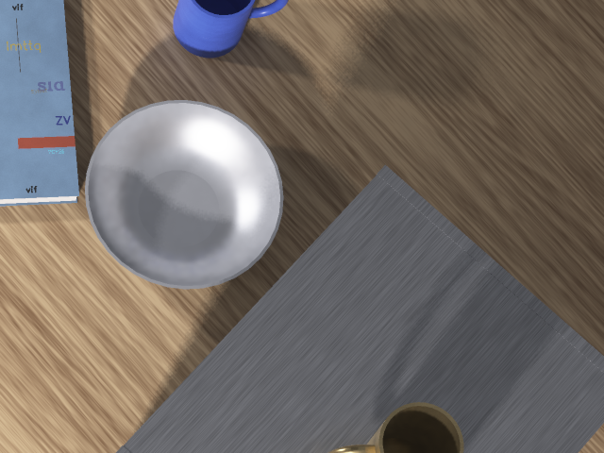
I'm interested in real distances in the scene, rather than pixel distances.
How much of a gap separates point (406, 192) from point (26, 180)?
40.7 centimetres

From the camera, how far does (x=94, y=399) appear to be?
2.587 m

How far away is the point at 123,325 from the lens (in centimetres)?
261.4

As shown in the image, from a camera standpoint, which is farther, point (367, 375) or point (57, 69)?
point (57, 69)

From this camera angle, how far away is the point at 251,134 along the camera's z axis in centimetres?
264.5

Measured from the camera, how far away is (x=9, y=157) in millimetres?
2625

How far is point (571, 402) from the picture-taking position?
236.9 centimetres

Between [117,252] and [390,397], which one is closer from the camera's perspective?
[390,397]

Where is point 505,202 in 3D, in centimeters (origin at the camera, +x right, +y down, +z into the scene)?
(19.5, -2.3, 271.5)

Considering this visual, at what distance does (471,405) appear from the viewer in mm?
2354

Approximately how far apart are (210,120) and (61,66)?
0.491 feet

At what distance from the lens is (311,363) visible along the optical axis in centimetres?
234.3

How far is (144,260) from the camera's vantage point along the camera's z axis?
262.1 centimetres

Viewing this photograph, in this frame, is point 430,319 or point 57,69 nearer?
point 430,319

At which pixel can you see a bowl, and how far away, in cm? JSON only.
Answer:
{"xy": [184, 194], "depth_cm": 266.0}

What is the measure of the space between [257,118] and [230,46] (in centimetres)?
7.3

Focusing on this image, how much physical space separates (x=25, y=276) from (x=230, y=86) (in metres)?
0.276

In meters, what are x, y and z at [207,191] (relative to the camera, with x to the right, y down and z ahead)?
(-0.089, -0.033, 2.664)
